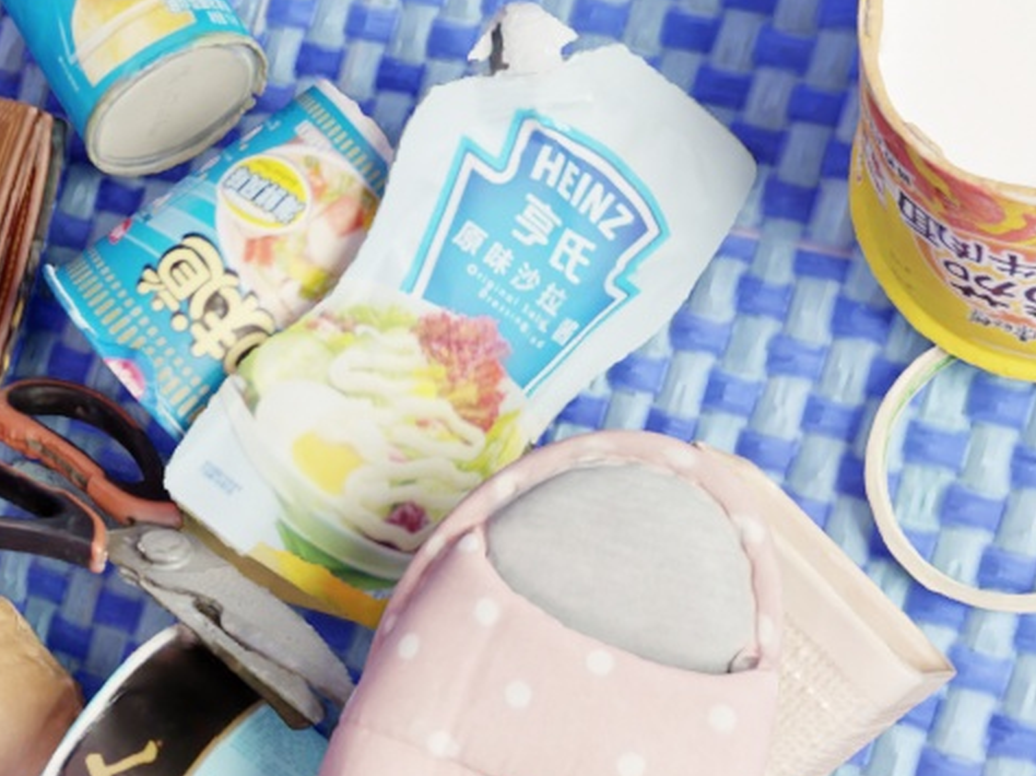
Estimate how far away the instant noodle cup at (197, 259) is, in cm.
65.0
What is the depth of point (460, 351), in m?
0.60
